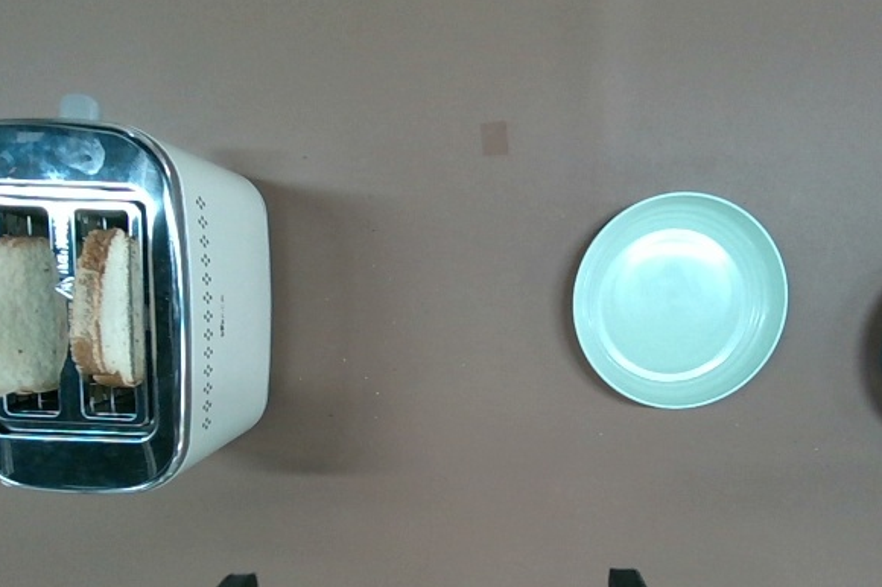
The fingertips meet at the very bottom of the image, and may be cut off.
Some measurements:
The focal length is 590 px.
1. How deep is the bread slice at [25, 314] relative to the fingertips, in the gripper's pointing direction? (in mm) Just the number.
224
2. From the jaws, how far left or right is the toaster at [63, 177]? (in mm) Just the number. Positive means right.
-252
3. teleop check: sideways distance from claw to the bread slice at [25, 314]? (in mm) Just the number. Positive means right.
-284
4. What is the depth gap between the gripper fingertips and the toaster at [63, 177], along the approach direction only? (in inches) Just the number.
8.7
